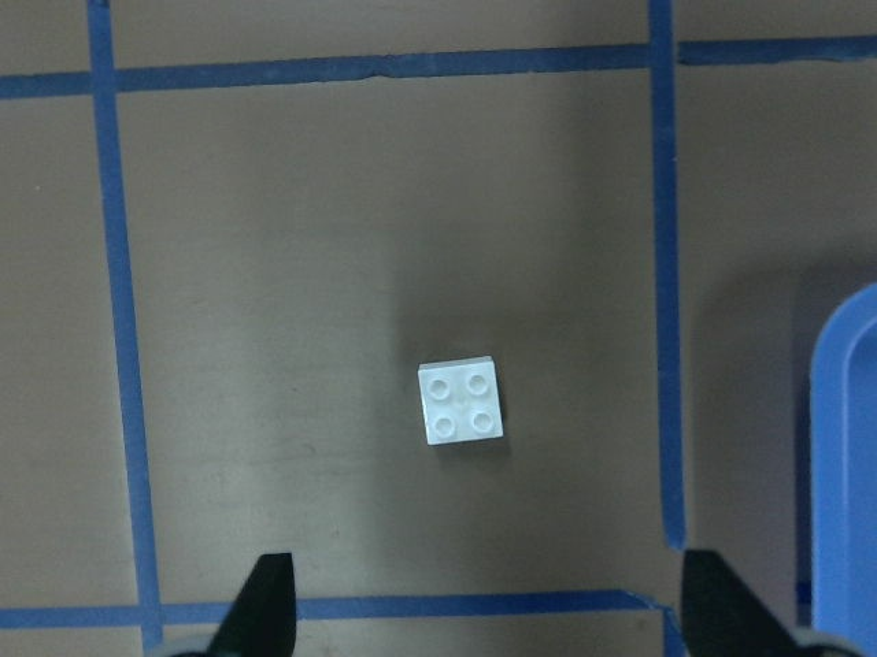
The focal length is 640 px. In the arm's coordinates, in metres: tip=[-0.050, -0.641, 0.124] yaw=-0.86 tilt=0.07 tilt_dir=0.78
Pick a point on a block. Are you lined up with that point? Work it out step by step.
Block: pixel (458, 389)
Spot straight below the gripper: (473, 446)
Error right in the image ≈ -0.007 m
Error up in the image ≈ 0.029 m
Image right, in the arm's axes = (cos(yaw), sin(yaw)) = (cos(-0.86), sin(-0.86)) = (0.652, -0.758)
Image up, in the arm's axes = (-sin(yaw), cos(yaw)) = (0.758, 0.652)
Move = error right × image right + error up × image up = -0.007 × (0.652, -0.758) + 0.029 × (0.758, 0.652) = (0.017, 0.024) m
Target = tip + move = (-0.050, -0.641) + (0.017, 0.024) = (-0.033, -0.617) m
Length of the move = √(0.017² + 0.024²) = 0.029 m
Lined up (within 0.02 m)? 0.029 ≥ 0.02, so no
